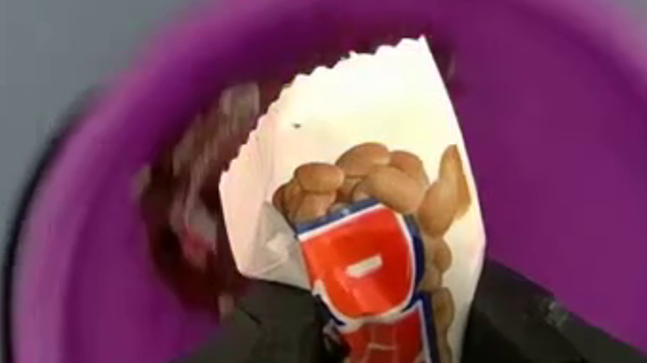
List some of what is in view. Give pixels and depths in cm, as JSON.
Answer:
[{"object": "candy", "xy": [364, 198], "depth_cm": 8.0}]

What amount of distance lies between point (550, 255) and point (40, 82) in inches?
7.46

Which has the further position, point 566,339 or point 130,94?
point 130,94

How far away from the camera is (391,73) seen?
0.275 ft

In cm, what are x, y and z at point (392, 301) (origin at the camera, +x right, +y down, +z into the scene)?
(0.9, 1.5, 7.8)

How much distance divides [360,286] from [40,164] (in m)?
0.195

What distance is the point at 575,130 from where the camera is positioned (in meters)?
0.171

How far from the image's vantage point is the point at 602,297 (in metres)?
0.178

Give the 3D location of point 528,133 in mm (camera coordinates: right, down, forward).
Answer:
(60, -14, 181)

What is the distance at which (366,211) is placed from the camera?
0.256 ft

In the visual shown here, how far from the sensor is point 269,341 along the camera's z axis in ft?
0.219

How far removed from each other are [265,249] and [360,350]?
18 millimetres

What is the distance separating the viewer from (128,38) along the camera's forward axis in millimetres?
233

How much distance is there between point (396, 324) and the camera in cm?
7.9

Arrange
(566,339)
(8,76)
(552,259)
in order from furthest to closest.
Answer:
1. (8,76)
2. (552,259)
3. (566,339)

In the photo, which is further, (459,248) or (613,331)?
(613,331)

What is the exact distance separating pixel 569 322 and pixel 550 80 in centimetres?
11.0

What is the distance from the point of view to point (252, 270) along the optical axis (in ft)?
0.276
